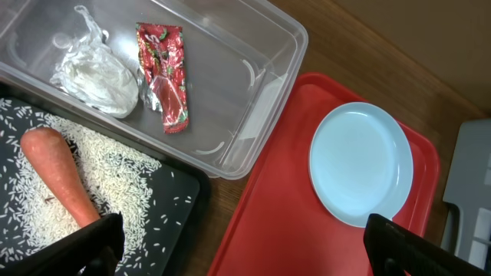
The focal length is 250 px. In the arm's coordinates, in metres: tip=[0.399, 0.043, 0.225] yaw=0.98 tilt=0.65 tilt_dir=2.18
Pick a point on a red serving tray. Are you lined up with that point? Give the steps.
Red serving tray: pixel (287, 238)
Spot straight below the gripper: (196, 189)
Gap right in the picture ≈ 0.125 m
Gap up in the picture ≈ -0.068 m
Picture right, in the arm's axes = (cos(yaw), sin(yaw)) = (cos(0.98), sin(0.98)) = (0.557, 0.830)
Picture up, in the arm's axes = (-sin(yaw), cos(yaw)) = (-0.830, 0.557)
Move = gap right × picture right + gap up × picture up = 0.125 × (0.557, 0.830) + (-0.068) × (-0.830, 0.557) = (0.126, 0.066) m
Goal = tip + move = (0.399, 0.043) + (0.126, 0.066) = (0.525, 0.109) m
Distance to move = √(0.126² + 0.066²) = 0.142 m
Lined up (within 0.02 m)? 0.142 ≥ 0.02, so no
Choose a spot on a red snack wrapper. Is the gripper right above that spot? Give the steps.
Red snack wrapper: pixel (161, 54)
Spot straight below the gripper: (196, 189)
Gap right in the picture ≈ -0.051 m
Gap up in the picture ≈ 0.167 m
Picture right, in the arm's axes = (cos(yaw), sin(yaw)) = (cos(0.98), sin(0.98)) = (0.557, 0.830)
Picture up, in the arm's axes = (-sin(yaw), cos(yaw)) = (-0.830, 0.557)
Move = gap right × picture right + gap up × picture up = -0.051 × (0.557, 0.830) + 0.167 × (-0.830, 0.557) = (-0.167, 0.051) m
Goal = tip + move = (0.399, 0.043) + (-0.167, 0.051) = (0.232, 0.094) m
Distance to move = √((-0.167)² + 0.051²) = 0.175 m
Lined up (within 0.02 m)? 0.175 ≥ 0.02, so no
